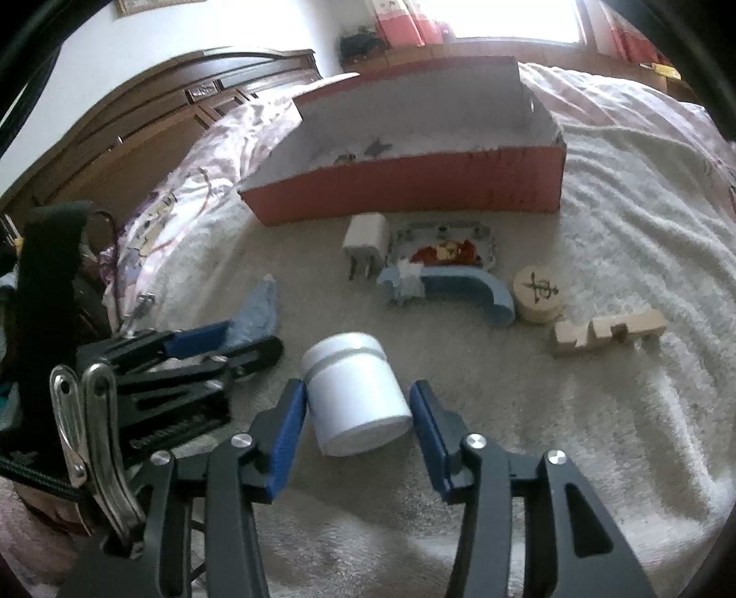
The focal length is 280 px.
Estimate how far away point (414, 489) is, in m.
0.11
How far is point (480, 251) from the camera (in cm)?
15.4
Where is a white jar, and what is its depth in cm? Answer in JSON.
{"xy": [359, 410], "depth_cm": 9.5}
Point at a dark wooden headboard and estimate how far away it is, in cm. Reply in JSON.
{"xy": [149, 150], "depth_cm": 67.1}
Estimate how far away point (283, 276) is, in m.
0.22
